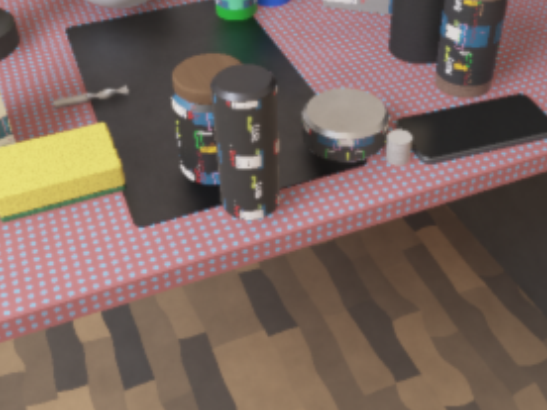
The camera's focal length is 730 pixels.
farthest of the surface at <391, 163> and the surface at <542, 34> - The surface at <542, 34>.
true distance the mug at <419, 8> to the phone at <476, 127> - 15.8 cm.
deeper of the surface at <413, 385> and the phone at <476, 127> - The surface at <413, 385>.
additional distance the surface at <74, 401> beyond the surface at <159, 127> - 48.9 cm.
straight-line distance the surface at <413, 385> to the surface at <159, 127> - 71.8 cm.
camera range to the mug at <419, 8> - 79.9 cm.
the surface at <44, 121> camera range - 78.0 cm.
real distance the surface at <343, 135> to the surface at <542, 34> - 35.9 cm.
